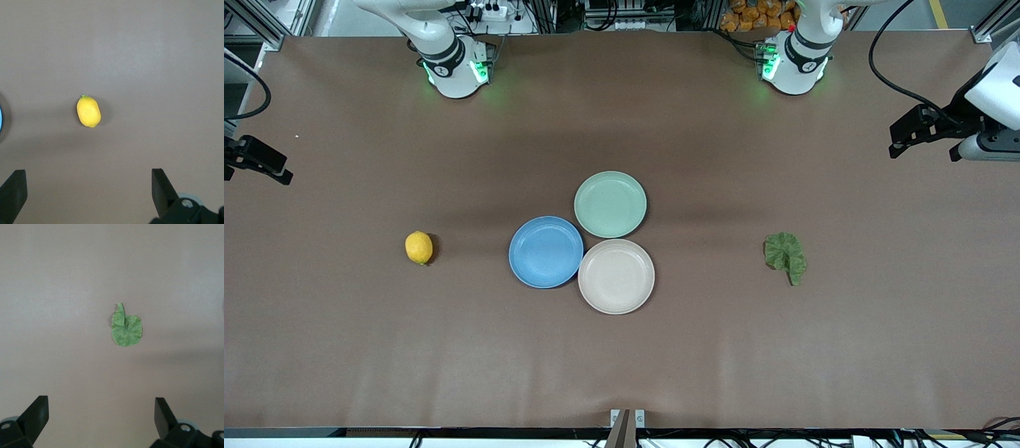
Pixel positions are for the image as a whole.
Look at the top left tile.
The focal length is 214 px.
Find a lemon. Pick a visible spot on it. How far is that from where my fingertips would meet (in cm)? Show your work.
Where the fingertips would meet: at (89, 171), depth ≈ 16.4 cm
Lemon: at (88, 112), depth ≈ 56.6 cm
Forward = object depth - fingertip depth = 56.6 - 16.4 = 40.2 cm
Right of the fingertips ≈ -2.9 cm
Down from the fingertips ≈ -1.3 cm
Total distance = √(forward² + right² + down²) = √(40.2² + (-2.9)² + (-1.3)²) = 40.3 cm
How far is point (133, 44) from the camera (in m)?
0.606
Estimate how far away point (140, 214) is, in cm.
64.8
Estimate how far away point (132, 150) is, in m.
0.631
